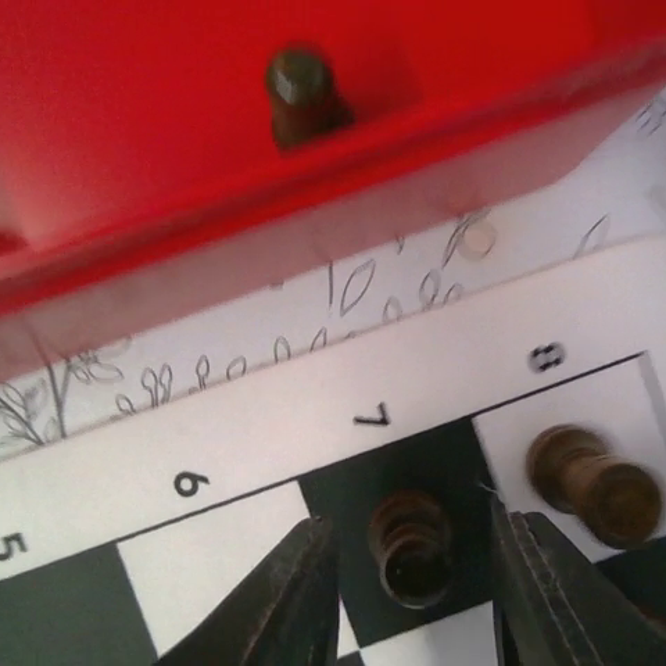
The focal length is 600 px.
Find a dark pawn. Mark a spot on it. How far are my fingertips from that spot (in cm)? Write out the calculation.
Where the fingertips would meet: pixel (428, 550), depth ≈ 9.5 cm
Dark pawn: pixel (308, 110), depth ≈ 9.1 cm
Ahead = object depth − fingertip depth = 9.1 − 9.5 = -0.4 cm
Right of the fingertips ≈ -1.8 cm
Down from the fingertips ≈ -6.9 cm
Distance = √(ahead² + right² + down²) = √((-0.4)² + (-1.8)² + (-6.9)²) = 7.1 cm
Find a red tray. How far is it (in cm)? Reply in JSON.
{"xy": [68, 117], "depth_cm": 11.3}
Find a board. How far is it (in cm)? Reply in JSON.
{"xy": [60, 558], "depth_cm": 11.5}
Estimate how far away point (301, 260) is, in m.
0.101
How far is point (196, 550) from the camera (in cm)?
11.6
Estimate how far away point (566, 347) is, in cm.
12.0
